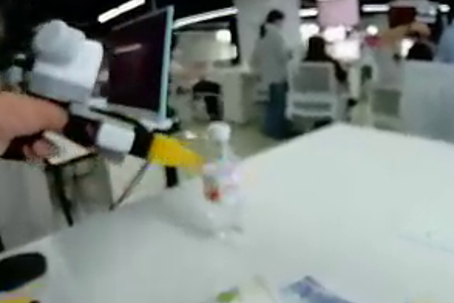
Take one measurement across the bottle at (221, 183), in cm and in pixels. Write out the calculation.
Physical size ≈ 18.2 cm
Edges: (218, 122), (224, 236)
Size in the image = √((224 - 218)² + (236 - 122)²) = 114 px
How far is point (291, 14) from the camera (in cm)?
515.5
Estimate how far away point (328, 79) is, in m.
2.79
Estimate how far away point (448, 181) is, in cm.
60.0
